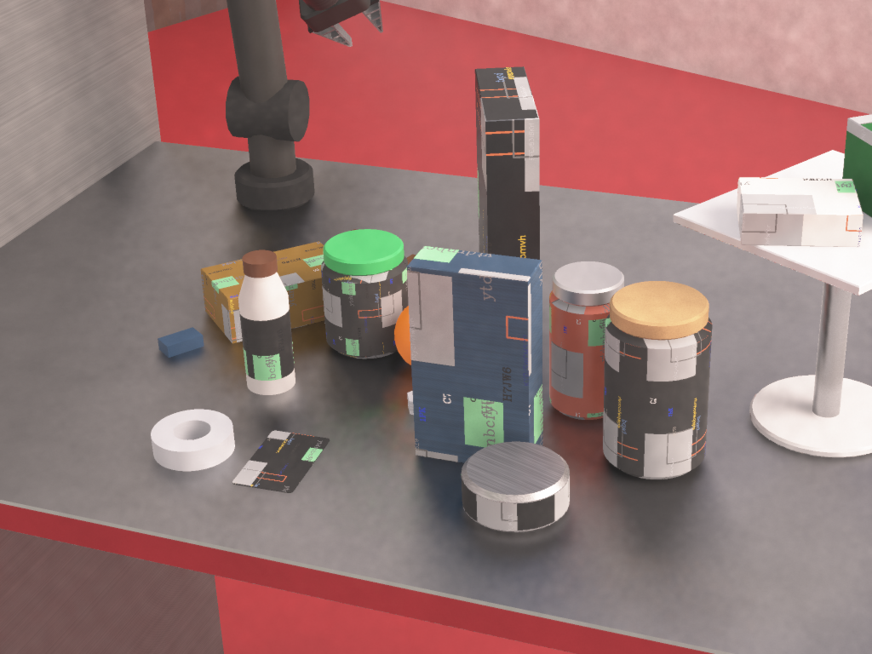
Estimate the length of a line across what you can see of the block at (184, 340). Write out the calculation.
Physical size ≈ 4.2 cm
Opposite edges: (159, 349), (202, 335)
Size in the image = √((202 - 159)² + (349 - 335)²) = 45 px
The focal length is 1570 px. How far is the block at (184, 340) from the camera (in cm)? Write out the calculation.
Distance = focal length · physical size / size in the image = 1570 · 4.2 / 45 = 146.5 cm
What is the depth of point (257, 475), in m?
1.297
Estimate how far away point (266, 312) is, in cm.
137.7
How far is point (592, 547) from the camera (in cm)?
119.4
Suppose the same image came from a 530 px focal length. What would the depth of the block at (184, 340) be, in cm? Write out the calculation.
Distance = focal length · physical size / size in the image = 530 · 4.2 / 45 = 49.5 cm
